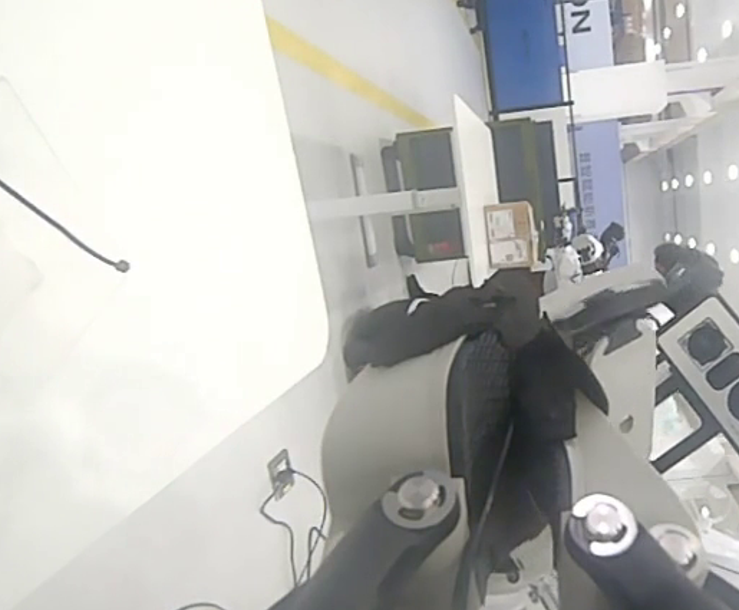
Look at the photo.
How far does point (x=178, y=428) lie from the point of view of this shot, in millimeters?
427 mm.
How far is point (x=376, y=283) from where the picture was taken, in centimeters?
293.2 cm.
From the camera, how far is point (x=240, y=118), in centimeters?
55.9 cm.
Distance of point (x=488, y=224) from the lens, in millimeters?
2278 mm.
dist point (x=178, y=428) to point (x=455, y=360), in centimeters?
34.5 cm.
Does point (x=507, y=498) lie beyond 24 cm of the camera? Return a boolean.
False
